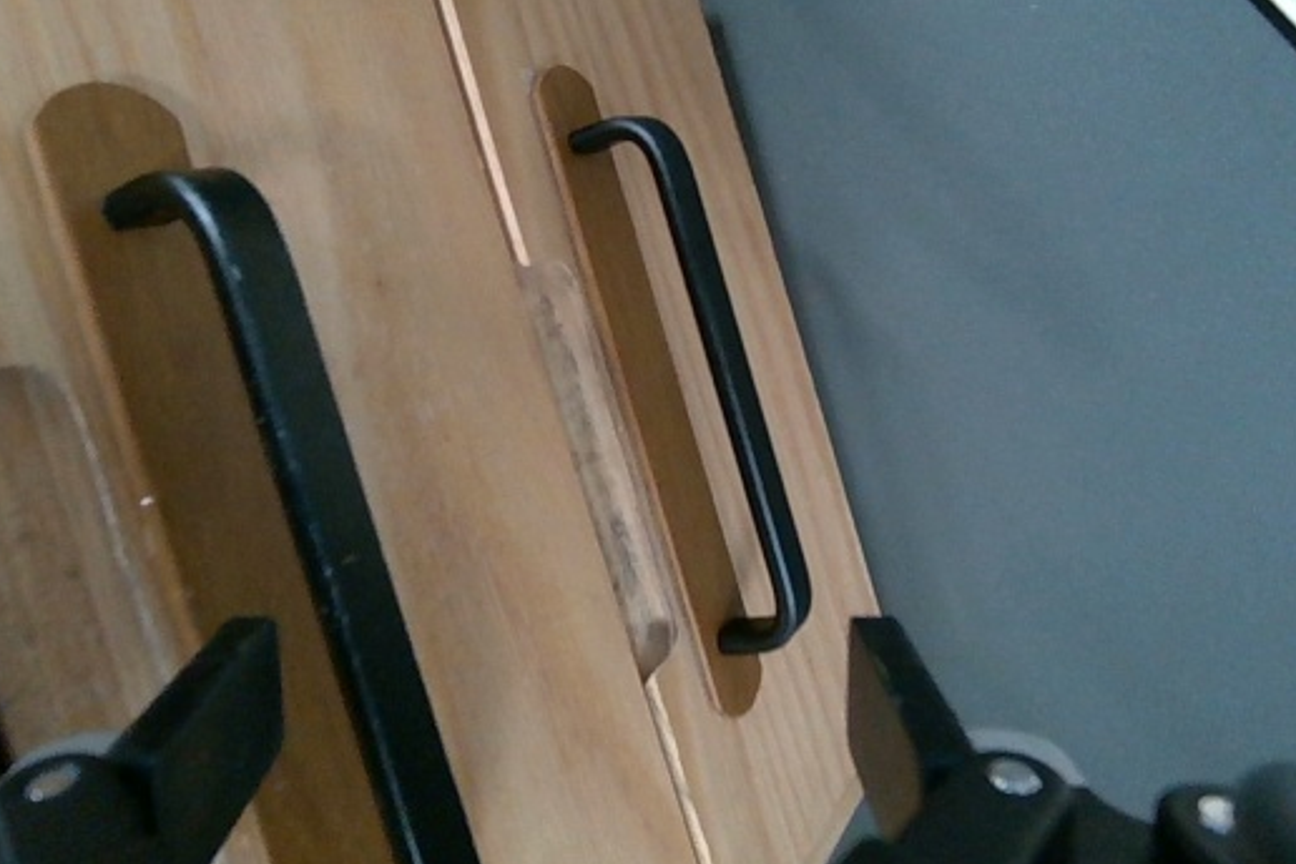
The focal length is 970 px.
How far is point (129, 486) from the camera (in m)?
0.165
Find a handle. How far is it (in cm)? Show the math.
Location: (214, 202)
Edges: (169, 171), (476, 851)
Span in the image = √((476 - 169)² + (851 - 171)²) = 746 px
Physical span ≈ 12.9 cm
Depth = focal length × physical span / span in the image = 970 × 12.9 / 746 = 16.8 cm
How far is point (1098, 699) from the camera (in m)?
0.379
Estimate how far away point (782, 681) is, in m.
0.332
